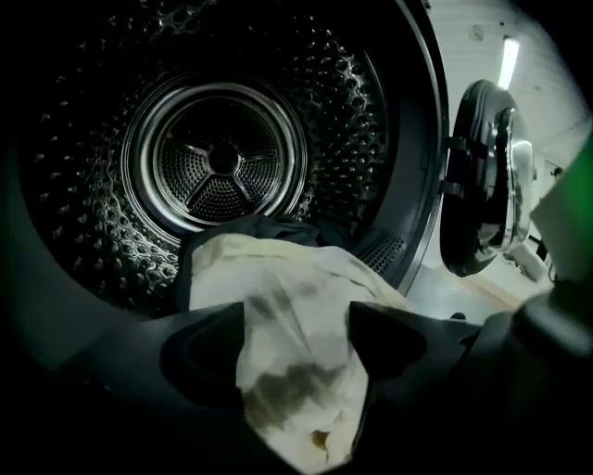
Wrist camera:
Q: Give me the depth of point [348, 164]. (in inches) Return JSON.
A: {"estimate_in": 14.0}
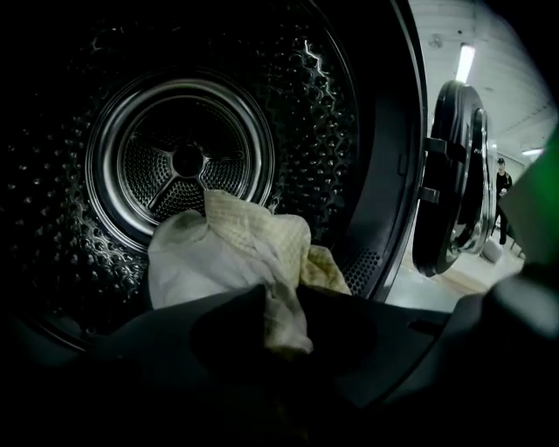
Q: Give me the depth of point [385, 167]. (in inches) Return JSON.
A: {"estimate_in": 5.7}
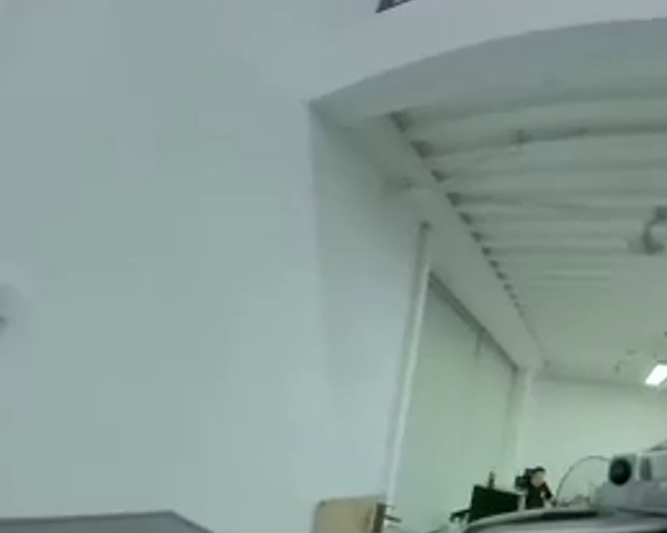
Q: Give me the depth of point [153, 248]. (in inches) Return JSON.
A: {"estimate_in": 44.6}
